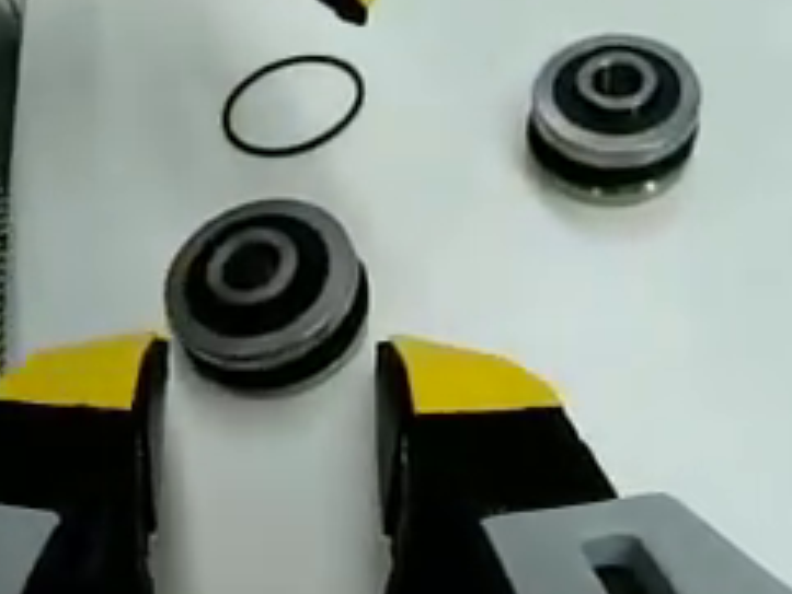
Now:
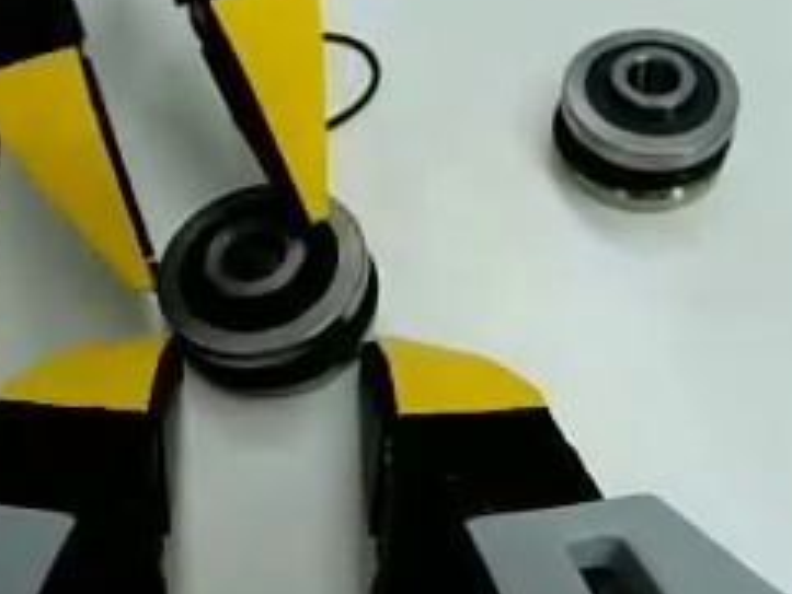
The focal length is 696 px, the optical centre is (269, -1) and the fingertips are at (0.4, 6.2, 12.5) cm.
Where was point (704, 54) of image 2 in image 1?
[665, 54]
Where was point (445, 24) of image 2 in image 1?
[424, 32]
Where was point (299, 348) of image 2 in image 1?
[294, 350]
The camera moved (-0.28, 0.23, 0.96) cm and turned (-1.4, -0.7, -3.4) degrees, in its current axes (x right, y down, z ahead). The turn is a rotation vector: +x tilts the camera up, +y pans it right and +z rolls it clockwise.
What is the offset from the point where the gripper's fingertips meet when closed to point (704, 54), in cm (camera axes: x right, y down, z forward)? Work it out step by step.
Same point in image 1: (665, 54)
Lens distortion: too large to triangulate
Estimated depth ≈ 13.7 cm
Right of the camera ≈ 10.0 cm
Down from the camera ≈ 1.3 cm
Offset = (right, down, depth) − fingertips = (10.0, 1.3, 13.7) − (0.4, 6.2, 12.5) = (9.6, -4.9, 1.2) cm
Between the fingers? no
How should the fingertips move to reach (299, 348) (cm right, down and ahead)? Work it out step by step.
Same point in image 1: (294, 350)
Lens distortion: too large to triangulate
Estimated depth ≈ 11.1 cm
Right of the camera ≈ 0.5 cm
Down from the camera ≈ 6.1 cm
Offset = (right, down, depth) − fingertips = (0.5, 6.1, 11.1) − (0.4, 6.2, 12.5) = (0.1, -0.1, -1.4) cm
Between the fingers? yes
